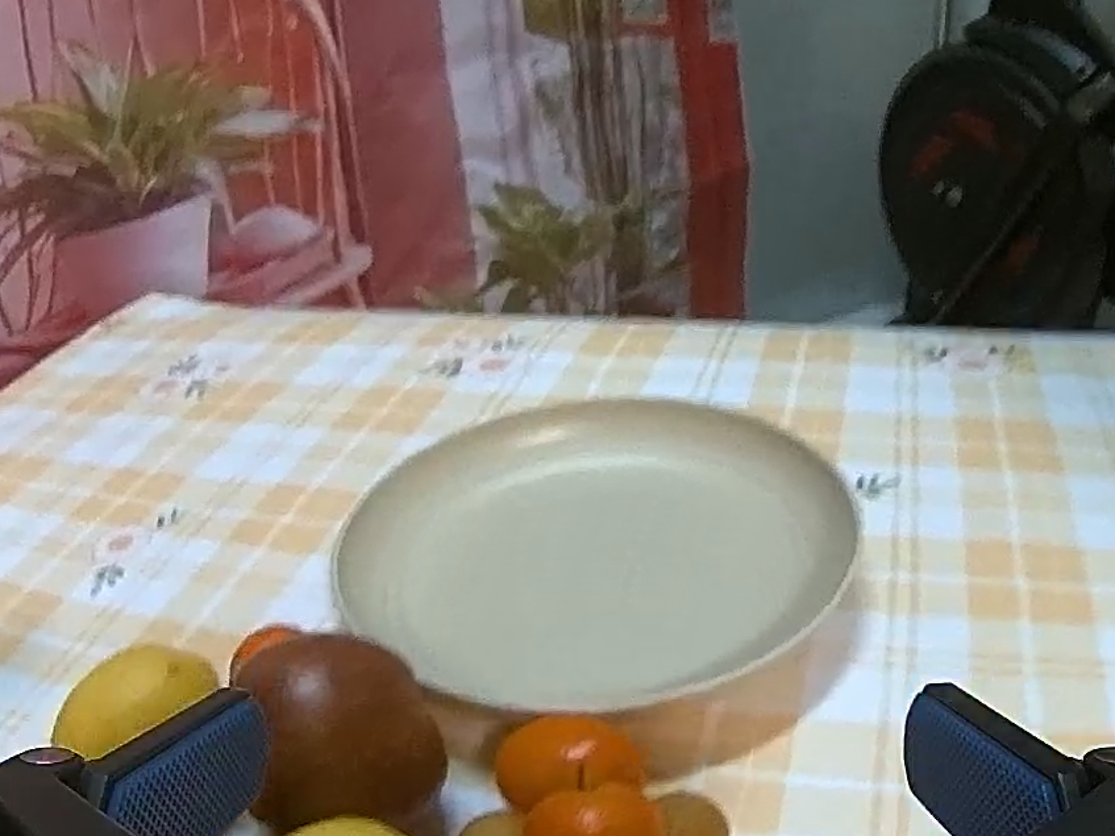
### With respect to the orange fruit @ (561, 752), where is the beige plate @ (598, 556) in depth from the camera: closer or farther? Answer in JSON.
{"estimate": "farther"}

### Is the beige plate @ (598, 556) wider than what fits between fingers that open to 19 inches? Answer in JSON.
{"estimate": false}

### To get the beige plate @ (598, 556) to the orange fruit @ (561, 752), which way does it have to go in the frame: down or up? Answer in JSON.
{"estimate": "down"}

